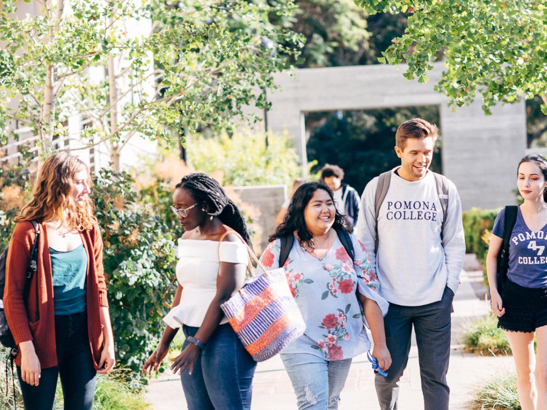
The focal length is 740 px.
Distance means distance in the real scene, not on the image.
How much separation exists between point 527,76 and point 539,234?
1292mm

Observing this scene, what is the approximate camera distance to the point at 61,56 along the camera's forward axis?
17.0 ft

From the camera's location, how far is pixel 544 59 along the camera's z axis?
488 cm

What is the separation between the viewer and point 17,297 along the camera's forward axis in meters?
3.44

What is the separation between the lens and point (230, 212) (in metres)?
3.63

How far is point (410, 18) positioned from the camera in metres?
4.97

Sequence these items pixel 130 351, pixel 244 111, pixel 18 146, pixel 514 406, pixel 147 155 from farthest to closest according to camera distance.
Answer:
pixel 244 111, pixel 147 155, pixel 18 146, pixel 130 351, pixel 514 406

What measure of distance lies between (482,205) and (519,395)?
47.3 ft

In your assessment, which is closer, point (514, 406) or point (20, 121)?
point (514, 406)

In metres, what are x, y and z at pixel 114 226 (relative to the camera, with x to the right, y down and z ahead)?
(-1.27, 0.17, 5.95)

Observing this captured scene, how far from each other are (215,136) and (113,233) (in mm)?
12822

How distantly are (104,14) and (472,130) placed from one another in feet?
46.7

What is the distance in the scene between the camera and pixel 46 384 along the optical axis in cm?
356

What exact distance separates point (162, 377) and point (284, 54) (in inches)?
756

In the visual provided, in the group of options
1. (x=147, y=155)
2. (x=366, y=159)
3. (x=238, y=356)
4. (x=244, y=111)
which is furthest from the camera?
(x=366, y=159)

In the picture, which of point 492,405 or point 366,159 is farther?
point 366,159

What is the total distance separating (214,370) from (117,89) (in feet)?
19.5

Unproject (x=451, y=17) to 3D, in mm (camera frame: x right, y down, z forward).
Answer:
(1170, -1234, 4859)

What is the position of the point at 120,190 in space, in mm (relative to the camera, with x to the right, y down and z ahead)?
(-1265, -119, 6173)

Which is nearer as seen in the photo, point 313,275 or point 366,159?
point 313,275

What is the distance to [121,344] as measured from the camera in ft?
19.4

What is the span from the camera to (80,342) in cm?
368

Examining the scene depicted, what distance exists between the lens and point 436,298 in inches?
163
